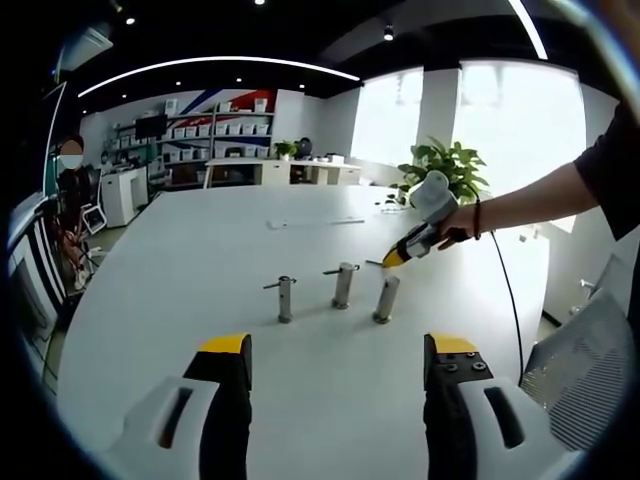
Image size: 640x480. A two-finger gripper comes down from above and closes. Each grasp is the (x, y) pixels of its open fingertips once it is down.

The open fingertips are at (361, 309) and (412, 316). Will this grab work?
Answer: No

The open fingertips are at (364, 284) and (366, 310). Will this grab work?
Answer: No

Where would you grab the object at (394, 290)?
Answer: [[366, 303], [404, 294]]

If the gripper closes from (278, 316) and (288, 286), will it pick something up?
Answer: Yes

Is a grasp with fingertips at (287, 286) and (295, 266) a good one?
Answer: No

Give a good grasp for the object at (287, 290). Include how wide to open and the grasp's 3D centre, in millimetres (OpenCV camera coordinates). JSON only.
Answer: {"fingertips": [[266, 307], [301, 292]], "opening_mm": 52, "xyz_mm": [-59, 67, 243]}

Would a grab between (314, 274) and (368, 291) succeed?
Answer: Yes

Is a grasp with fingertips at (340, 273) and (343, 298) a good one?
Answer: Yes

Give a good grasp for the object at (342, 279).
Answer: [[317, 284], [365, 285]]

